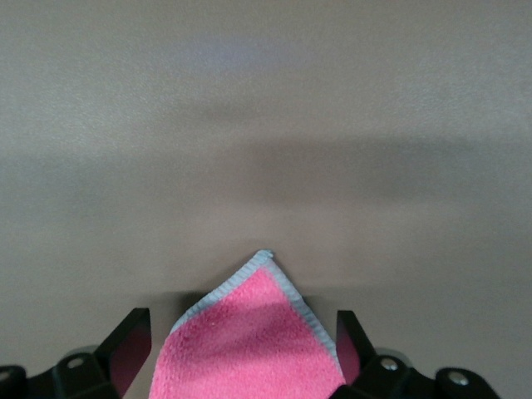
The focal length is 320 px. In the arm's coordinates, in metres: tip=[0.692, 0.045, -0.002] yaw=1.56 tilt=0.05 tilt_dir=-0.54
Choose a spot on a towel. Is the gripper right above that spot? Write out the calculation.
Towel: pixel (250, 341)
Going straight down, the gripper lands at: (246, 317)
Gap right in the picture ~ 0.002 m
Gap up in the picture ~ -0.012 m
Picture right, in the arm's axes = (cos(yaw), sin(yaw)) = (cos(1.56), sin(1.56)) = (0.011, 1.000)
Picture up, in the arm's axes = (-sin(yaw), cos(yaw)) = (-1.000, 0.011)
Move = gap right * picture right + gap up * picture up = 0.002 * (0.011, 1.000) + (-0.012) * (-1.000, 0.011) = (0.012, 0.002) m
New position = tip + move = (0.692, 0.045) + (0.012, 0.002) = (0.704, 0.047) m
Distance to move = sqrt(0.012**2 + 0.002**2) = 0.012 m
Lined up (within 0.02 m)? 0.012 < 0.02, so yes
